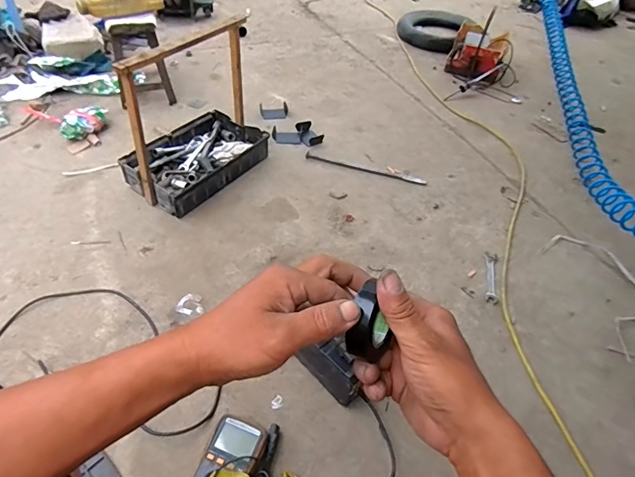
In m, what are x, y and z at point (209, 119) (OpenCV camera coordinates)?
(-0.290, -0.318, 1.154)

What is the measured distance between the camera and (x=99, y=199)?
1.013m

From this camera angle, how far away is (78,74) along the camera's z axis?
1300 mm

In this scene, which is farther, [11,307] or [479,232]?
[479,232]

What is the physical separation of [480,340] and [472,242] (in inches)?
9.70

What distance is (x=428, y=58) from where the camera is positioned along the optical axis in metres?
1.545

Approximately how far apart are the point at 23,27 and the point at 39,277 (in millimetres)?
923

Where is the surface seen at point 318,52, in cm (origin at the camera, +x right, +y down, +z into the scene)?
(0.3, -66.3, 153.9)

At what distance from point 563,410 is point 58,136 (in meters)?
1.316

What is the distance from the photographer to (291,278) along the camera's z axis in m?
0.305

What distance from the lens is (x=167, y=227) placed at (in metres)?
0.976

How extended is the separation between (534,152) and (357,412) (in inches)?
35.66

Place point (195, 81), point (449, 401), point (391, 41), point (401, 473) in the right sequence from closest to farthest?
point (449, 401), point (401, 473), point (195, 81), point (391, 41)

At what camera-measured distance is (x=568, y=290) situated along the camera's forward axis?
0.931 meters

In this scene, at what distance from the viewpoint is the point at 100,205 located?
1002 millimetres

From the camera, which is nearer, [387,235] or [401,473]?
[401,473]

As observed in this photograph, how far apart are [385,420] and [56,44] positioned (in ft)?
4.560

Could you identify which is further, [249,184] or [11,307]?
[249,184]

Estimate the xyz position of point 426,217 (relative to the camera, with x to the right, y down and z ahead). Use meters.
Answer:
(0.271, -0.052, 1.067)

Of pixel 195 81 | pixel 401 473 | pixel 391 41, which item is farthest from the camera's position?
pixel 391 41

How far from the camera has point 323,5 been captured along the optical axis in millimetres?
1805

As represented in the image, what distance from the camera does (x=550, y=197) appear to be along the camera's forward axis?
111.9cm

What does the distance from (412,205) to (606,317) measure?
1.567 ft
